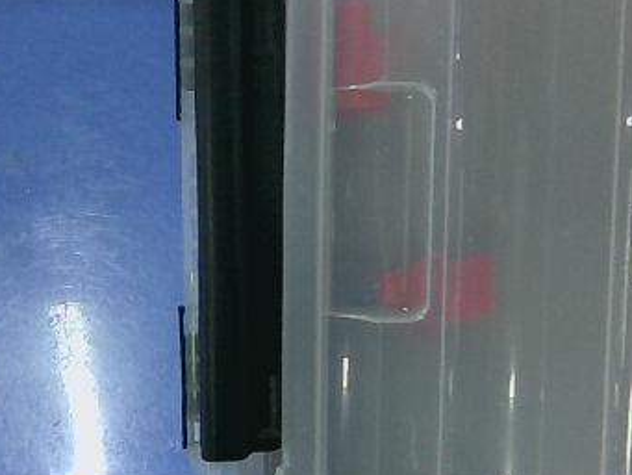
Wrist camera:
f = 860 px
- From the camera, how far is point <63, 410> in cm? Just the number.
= 46.0
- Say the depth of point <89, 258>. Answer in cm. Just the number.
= 45.9
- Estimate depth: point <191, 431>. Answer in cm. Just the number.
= 30.8
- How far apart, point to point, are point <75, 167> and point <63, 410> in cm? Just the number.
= 13.2
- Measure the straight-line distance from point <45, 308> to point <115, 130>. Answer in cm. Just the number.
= 10.3
